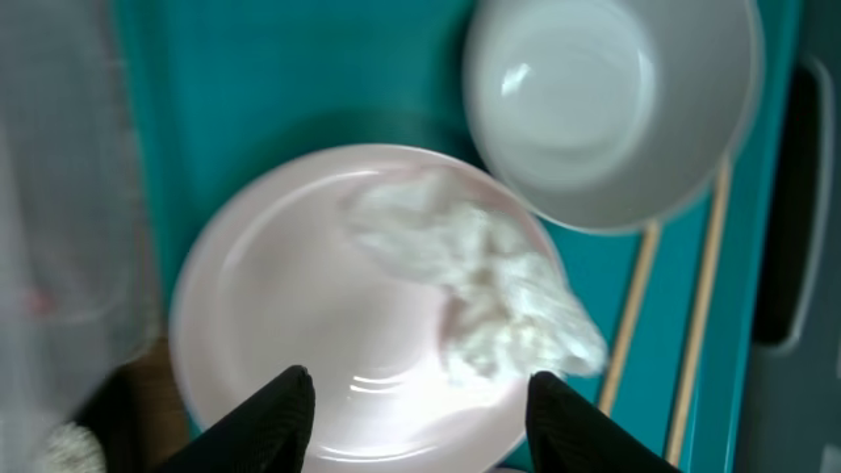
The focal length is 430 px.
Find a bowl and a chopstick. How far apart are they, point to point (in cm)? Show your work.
Bowl: at (611, 83), depth: about 20.9 cm
Chopstick: at (716, 205), depth: about 23.5 cm
Gap in the image plane: about 9.1 cm
Depth gap = 23.5 - 20.9 = 2.6 cm
Straight-line distance = sqrt(gap in the image plane^2 + depth gap^2) = sqrt(9.1^2 + 2.6^2) = 9.5 cm
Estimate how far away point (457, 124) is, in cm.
20.9
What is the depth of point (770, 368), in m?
0.242
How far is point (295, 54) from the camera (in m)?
0.192
